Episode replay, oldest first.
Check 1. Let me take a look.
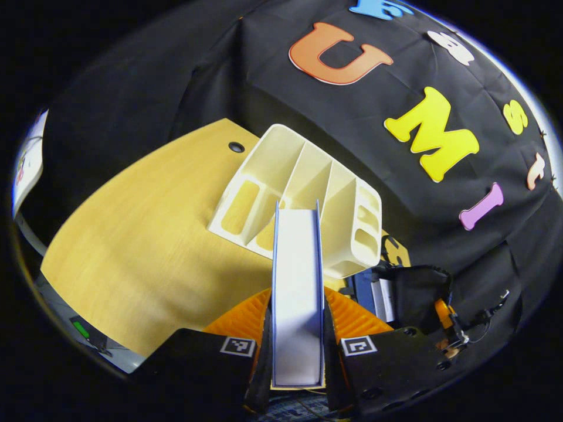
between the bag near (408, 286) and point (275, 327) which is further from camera the bag near (408, 286)
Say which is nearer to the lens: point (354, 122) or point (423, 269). point (423, 269)
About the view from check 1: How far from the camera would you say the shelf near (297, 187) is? 48.5 centimetres
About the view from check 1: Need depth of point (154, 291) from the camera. 22.3 centimetres
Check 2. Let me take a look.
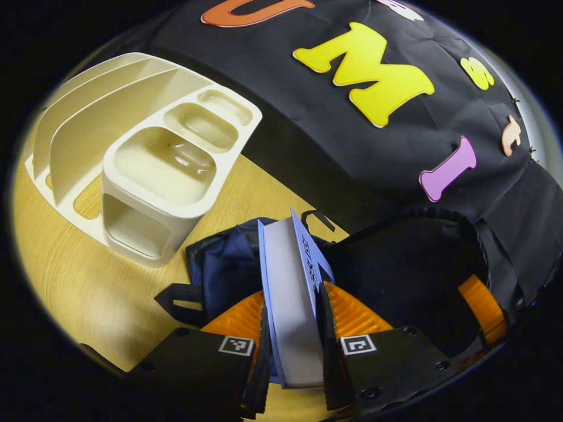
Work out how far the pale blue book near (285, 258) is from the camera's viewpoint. 13.5 centimetres
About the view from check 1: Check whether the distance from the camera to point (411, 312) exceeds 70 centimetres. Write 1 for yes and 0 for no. 0
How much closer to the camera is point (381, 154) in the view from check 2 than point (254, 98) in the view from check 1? 7.1 centimetres
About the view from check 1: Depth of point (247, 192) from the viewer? 44.9 centimetres
